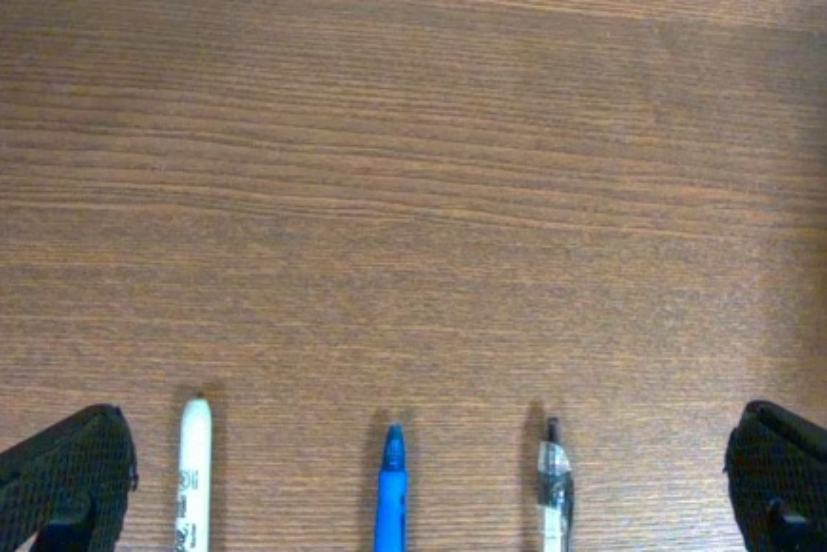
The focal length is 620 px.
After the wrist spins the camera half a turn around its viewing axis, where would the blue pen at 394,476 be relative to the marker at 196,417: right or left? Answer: left
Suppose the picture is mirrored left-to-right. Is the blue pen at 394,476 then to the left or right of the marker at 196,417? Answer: left
